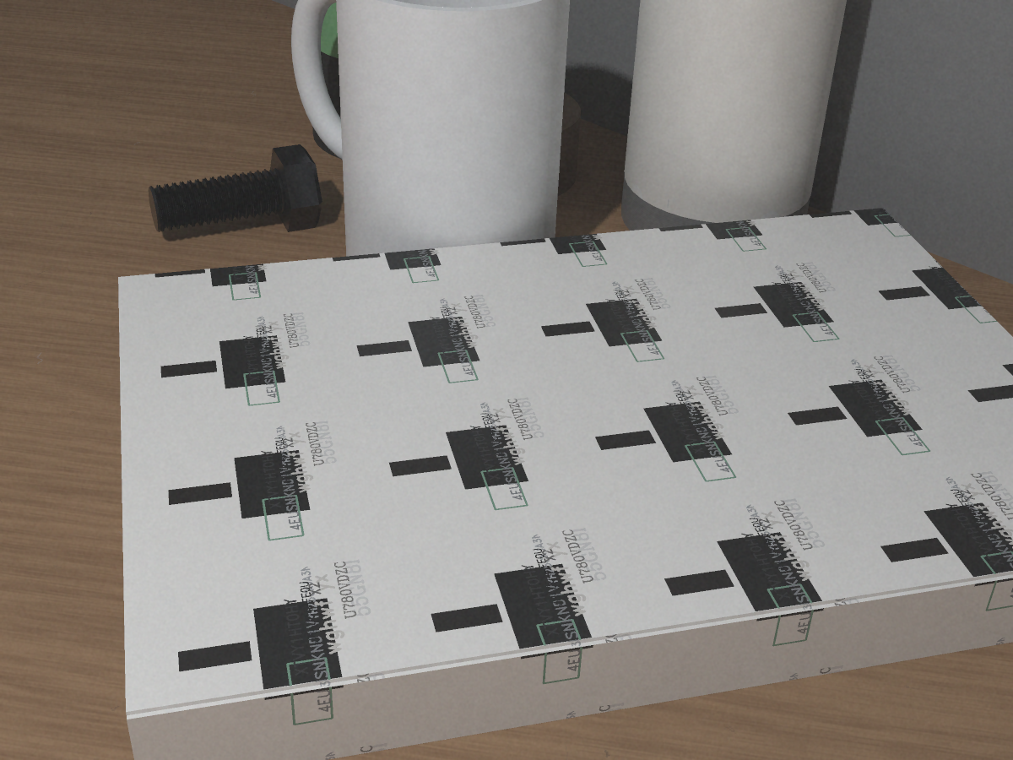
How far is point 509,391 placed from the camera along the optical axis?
345mm

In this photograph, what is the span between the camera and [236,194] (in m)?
0.442

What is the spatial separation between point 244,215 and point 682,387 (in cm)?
17.9

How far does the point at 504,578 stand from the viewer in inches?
11.32

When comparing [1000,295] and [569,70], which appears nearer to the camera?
[1000,295]

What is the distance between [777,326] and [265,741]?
187mm

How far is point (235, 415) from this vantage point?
1.090 ft

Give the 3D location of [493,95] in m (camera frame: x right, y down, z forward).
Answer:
(-0.004, -0.082, 0.382)

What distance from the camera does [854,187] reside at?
46.9cm

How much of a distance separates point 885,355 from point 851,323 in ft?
0.057

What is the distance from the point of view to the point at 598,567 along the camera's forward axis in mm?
292

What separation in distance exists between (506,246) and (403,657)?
0.562 ft

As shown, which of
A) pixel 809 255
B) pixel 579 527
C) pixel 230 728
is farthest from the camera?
pixel 809 255

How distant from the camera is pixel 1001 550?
301mm

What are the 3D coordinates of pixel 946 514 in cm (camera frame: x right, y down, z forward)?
(10.3, 3.1, 31.0)

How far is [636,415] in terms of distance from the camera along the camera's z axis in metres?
0.338

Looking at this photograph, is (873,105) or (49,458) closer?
(49,458)
